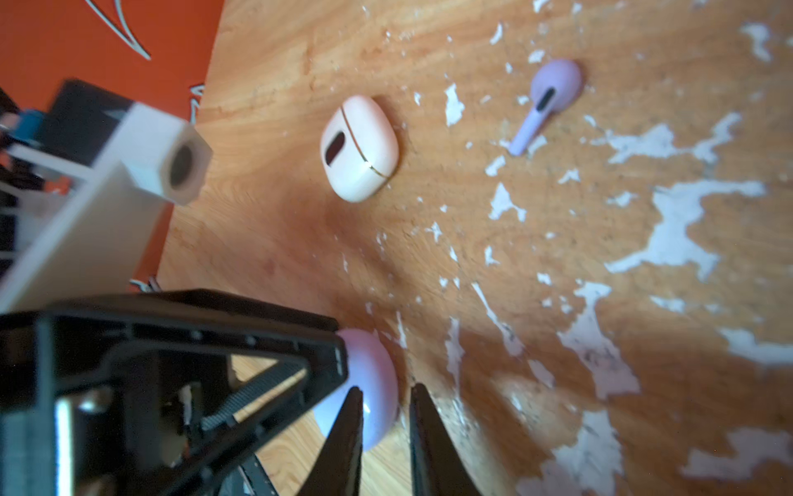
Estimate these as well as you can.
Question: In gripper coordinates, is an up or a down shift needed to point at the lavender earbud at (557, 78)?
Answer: Up.

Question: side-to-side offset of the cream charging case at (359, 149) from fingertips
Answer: 0.012 m to the left.

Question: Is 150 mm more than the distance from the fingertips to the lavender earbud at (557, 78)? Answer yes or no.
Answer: Yes.

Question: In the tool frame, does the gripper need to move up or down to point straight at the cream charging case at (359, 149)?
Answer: Up.

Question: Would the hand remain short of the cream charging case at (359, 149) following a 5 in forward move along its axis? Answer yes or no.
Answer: No.

